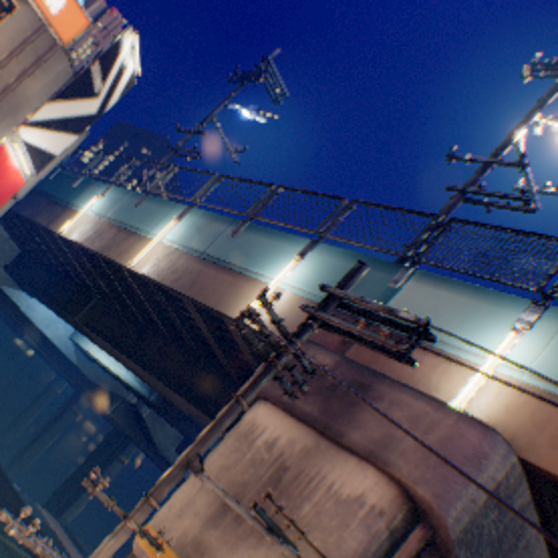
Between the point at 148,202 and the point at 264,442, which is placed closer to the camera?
the point at 264,442

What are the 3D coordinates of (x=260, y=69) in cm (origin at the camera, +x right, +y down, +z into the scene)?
(-88, -789, 2490)

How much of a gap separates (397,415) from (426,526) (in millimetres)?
1521

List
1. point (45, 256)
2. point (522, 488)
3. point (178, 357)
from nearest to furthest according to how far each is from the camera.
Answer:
point (522, 488) < point (178, 357) < point (45, 256)

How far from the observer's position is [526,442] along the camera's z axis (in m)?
9.76

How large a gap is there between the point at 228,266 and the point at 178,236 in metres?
2.65

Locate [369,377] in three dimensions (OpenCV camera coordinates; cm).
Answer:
(131, 156, 1052)

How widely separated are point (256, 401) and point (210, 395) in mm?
6776

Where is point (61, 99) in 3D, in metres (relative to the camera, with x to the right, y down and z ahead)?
(-5.88, -4.82, 16.61)

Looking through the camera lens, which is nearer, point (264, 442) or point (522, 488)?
point (522, 488)

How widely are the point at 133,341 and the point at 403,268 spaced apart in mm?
10991

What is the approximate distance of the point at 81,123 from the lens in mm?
18423

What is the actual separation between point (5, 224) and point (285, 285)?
2033 centimetres

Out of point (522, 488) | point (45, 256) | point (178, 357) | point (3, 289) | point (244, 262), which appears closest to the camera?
point (522, 488)

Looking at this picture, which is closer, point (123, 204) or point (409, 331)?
point (409, 331)

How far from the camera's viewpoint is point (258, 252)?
50.8 ft

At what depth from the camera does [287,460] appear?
10.1 metres

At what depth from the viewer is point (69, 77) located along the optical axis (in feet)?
53.7

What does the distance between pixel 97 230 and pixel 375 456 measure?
13497 millimetres

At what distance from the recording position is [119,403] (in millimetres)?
38047

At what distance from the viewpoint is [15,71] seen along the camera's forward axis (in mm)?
15045

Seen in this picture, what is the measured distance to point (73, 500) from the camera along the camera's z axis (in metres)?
54.4

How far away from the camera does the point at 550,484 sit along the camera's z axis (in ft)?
33.4
